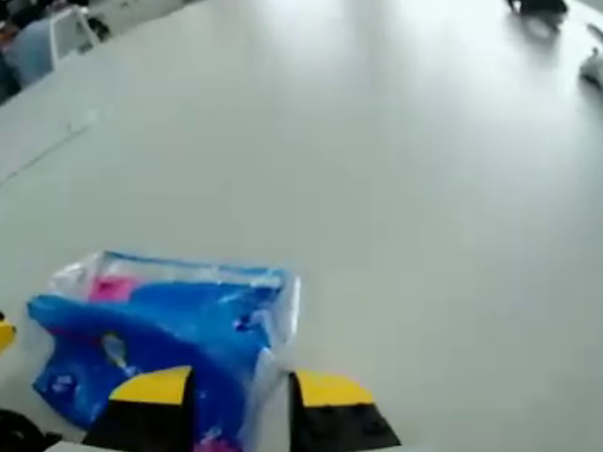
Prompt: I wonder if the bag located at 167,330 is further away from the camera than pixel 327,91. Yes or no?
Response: no

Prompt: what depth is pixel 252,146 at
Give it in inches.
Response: approx. 9.9 in

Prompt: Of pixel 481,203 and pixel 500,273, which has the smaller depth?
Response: pixel 500,273

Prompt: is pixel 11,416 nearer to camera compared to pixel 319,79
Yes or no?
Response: yes

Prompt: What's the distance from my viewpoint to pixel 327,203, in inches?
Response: approx. 8.1 in

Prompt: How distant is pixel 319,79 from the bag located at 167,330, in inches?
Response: approx. 10.9 in

